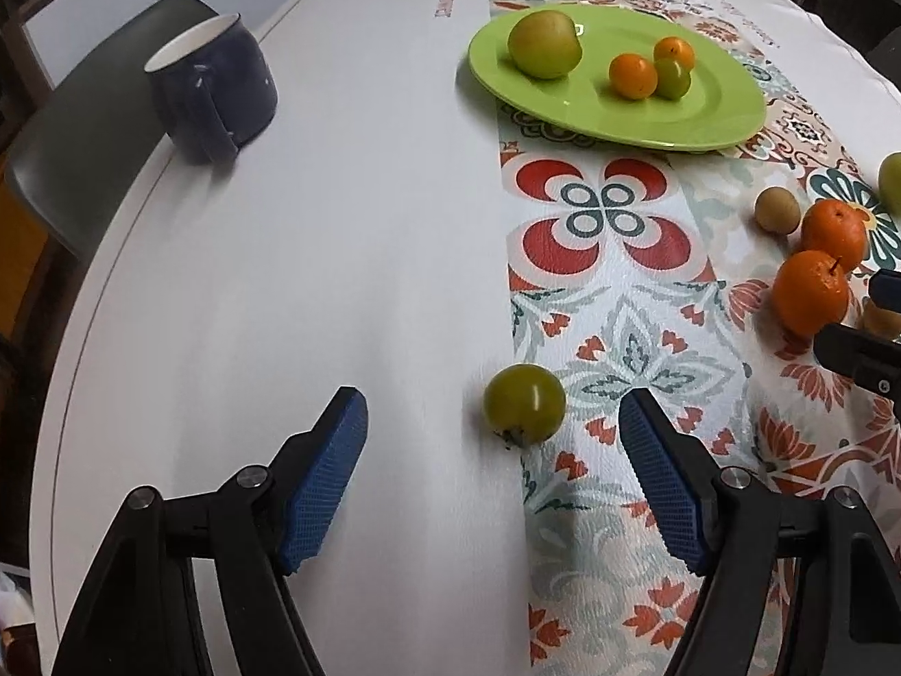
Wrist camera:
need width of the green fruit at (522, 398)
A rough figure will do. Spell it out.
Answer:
Twenty-seven millimetres.
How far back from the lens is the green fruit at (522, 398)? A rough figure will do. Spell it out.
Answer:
One hundred thirty-one millimetres.
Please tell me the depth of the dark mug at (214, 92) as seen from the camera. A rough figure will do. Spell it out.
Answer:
Two hundred three millimetres.
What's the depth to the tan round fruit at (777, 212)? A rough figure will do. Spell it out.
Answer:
One hundred eighty-one millimetres.
